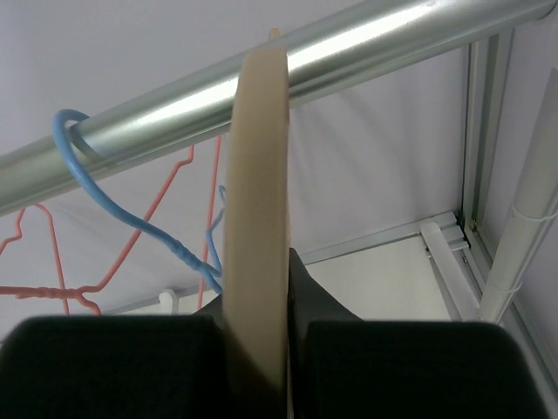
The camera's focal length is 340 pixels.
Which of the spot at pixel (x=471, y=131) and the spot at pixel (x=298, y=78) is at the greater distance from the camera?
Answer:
The spot at pixel (x=471, y=131)
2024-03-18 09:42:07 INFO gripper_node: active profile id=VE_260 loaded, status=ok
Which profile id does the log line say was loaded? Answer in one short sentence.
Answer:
The loaded profile id is VE_260.
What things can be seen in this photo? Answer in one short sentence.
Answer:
There is a shiny rail, a blue hanger, pinkish-red hangers, a tan upright object, white framing and dark gripper jaws.
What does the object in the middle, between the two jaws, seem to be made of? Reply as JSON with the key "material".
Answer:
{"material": "wood"}
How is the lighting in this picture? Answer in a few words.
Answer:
Dim and greyish, with bright glare up top
